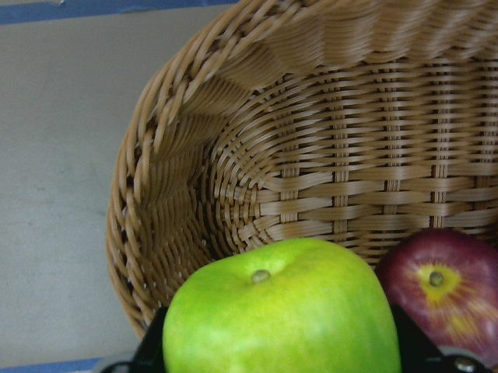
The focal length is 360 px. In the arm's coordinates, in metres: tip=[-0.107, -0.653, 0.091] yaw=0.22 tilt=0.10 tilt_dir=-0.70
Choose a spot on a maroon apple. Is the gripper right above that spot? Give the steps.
Maroon apple: pixel (440, 273)
Going straight down, the gripper lands at: (261, 249)
Gap right in the image ≈ 0.090 m
Gap up in the image ≈ 0.004 m
Image right, in the arm's axes = (cos(yaw), sin(yaw)) = (cos(0.22), sin(0.22)) = (0.976, 0.218)
Image up, in the arm's axes = (-sin(yaw), cos(yaw)) = (-0.218, 0.976)
Move = gap right × image right + gap up × image up = 0.090 × (0.976, 0.218) + 0.004 × (-0.218, 0.976) = (0.087, 0.024) m
Target = tip + move = (-0.107, -0.653) + (0.087, 0.024) = (-0.020, -0.629) m
Distance to move = √(0.087² + 0.024²) = 0.090 m
Lined up (within 0.02 m)? 0.090 ≥ 0.02, so no
